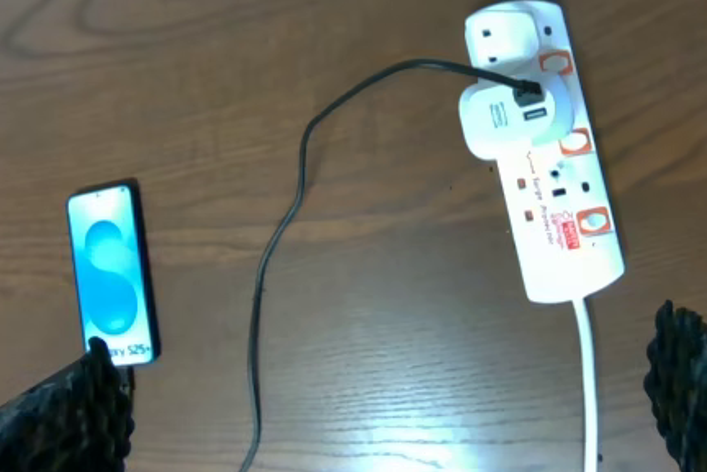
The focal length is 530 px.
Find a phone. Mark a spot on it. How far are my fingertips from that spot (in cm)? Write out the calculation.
Where the fingertips would meet: pixel (367, 379), depth ~ 9.5 cm
Phone: pixel (105, 220), depth ~ 47.4 cm
Forward = object depth - fingertip depth = 47.4 - 9.5 = 37.9 cm
Right of the fingertips ~ -23.5 cm
Down from the fingertips ~ -0.3 cm
Straight-line distance = sqrt(forward**2 + right**2 + down**2) = sqrt(37.9**2 + (-23.5)**2 + (-0.3)**2) = 44.6 cm
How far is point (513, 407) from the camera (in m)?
0.383
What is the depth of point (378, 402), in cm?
41.0
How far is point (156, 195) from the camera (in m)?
0.470
